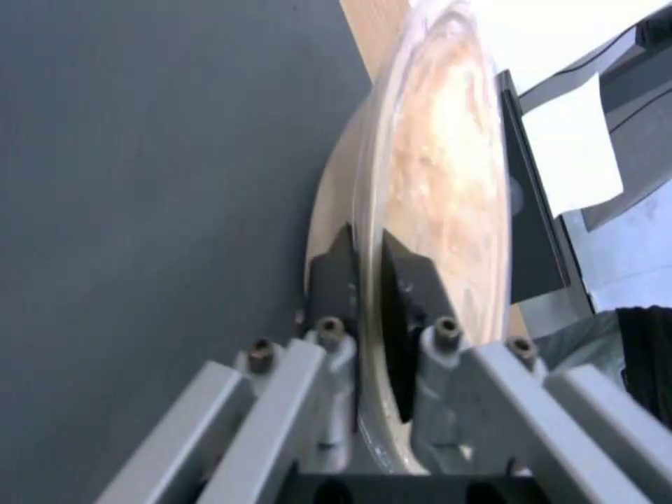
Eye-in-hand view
The range from the camera to pixel (x=603, y=178) is 0.415 m.
Pixel (x=238, y=121) and pixel (x=341, y=43) sit about 0.147 m from each other.
Weighing pixel (x=496, y=32) against pixel (x=341, y=43) for camera distance, the nearer is pixel (x=341, y=43).
The Euclidean distance from pixel (x=90, y=223) to pixel (x=603, y=178) measures 0.514 m.
Of pixel (x=281, y=250) and pixel (x=91, y=305), the lower depth value goes to pixel (x=91, y=305).
The depth of pixel (x=90, y=223) is 0.104 m.
The straight-line distance between pixel (x=91, y=305) and pixel (x=496, y=32) is 0.532 m.
